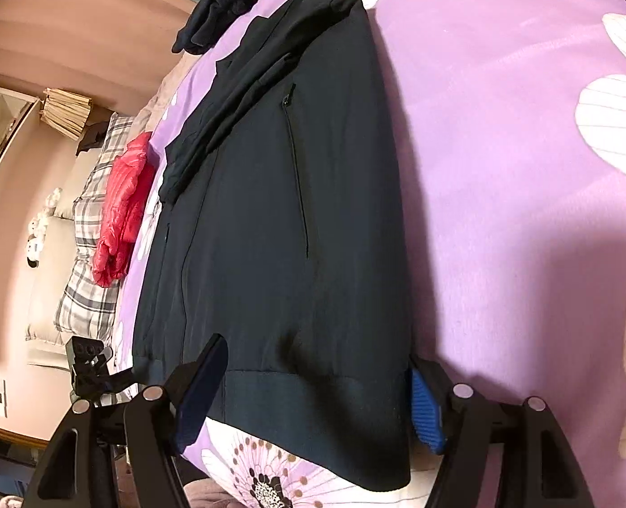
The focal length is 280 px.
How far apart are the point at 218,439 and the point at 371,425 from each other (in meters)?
0.169

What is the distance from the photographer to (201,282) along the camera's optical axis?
10.02 inches

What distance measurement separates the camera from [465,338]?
9.1 centimetres

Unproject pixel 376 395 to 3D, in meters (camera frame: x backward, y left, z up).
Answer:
(-0.095, -0.025, -0.054)

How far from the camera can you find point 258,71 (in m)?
0.281

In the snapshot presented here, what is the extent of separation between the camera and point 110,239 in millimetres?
742

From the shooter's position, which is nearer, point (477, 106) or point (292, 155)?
point (477, 106)

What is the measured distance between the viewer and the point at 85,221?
931 millimetres

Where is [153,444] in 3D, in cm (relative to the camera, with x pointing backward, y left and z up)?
(-4.7, 3.9, -4.6)

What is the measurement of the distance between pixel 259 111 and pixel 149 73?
1.592m

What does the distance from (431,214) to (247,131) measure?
9.86 inches

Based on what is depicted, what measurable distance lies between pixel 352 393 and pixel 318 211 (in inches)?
4.01

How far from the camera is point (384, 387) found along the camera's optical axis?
0.308ft

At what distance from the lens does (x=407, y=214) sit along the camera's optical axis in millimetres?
125

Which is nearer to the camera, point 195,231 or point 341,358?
point 341,358

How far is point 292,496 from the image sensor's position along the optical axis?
117 mm

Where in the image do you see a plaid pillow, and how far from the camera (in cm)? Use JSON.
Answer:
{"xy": [87, 252], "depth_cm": 94.1}

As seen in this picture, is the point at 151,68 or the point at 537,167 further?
the point at 151,68
